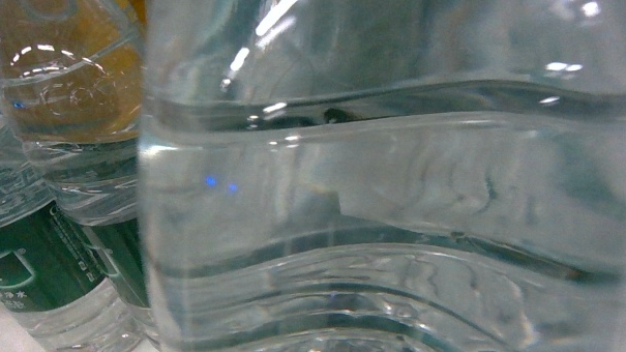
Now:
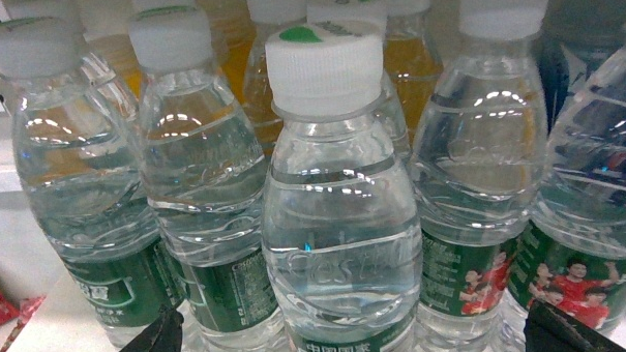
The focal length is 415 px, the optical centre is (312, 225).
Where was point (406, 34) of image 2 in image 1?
out of view
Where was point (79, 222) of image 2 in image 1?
out of view
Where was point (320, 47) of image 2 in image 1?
out of view
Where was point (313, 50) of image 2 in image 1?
out of view
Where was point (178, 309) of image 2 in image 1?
[99, 286]
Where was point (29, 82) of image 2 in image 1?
out of view
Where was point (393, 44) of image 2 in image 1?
out of view
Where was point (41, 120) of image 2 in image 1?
out of view
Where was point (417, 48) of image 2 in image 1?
out of view
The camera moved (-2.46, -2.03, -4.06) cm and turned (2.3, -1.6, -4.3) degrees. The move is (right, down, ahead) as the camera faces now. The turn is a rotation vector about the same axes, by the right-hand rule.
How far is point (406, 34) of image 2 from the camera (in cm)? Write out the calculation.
Same point in image 1: out of view, so can't triangulate
Estimated depth ≈ 22.5 cm
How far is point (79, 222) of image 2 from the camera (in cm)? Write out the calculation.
Same point in image 1: out of view, so can't triangulate
Estimated depth ≈ 20.5 cm
